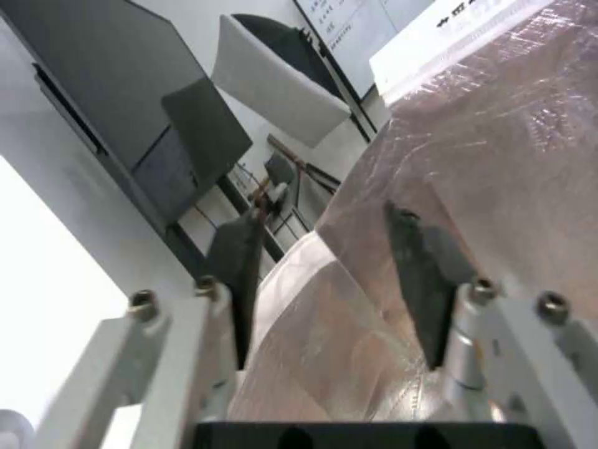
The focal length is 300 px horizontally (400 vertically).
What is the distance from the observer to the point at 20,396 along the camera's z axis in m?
0.80

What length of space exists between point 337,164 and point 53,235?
2.50 meters

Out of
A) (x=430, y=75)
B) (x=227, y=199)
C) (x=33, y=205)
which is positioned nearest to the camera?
(x=430, y=75)

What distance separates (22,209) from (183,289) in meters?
0.38

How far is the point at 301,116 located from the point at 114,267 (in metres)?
1.21

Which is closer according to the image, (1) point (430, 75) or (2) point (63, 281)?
(1) point (430, 75)

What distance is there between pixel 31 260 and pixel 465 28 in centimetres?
90.7

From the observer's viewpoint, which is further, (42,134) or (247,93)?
(247,93)

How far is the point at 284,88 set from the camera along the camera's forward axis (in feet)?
5.04

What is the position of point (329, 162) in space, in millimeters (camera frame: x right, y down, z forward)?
(299, -443, 2958)

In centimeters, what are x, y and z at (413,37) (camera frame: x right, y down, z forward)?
(7.3, -8.8, 19.2)

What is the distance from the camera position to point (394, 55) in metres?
0.20

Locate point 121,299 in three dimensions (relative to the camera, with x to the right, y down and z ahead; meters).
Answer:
(-0.423, 0.137, 0.716)

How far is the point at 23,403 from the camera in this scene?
31.62 inches

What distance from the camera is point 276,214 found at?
1988 mm

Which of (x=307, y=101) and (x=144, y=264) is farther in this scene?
(x=307, y=101)

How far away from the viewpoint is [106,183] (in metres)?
0.82

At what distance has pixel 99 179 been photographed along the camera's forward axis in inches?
32.11

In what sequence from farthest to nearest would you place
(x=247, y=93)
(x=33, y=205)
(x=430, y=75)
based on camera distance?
1. (x=247, y=93)
2. (x=33, y=205)
3. (x=430, y=75)

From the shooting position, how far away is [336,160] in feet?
9.68

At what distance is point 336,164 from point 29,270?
2515mm

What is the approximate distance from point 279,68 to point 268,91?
0.657ft

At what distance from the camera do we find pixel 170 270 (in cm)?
86.3
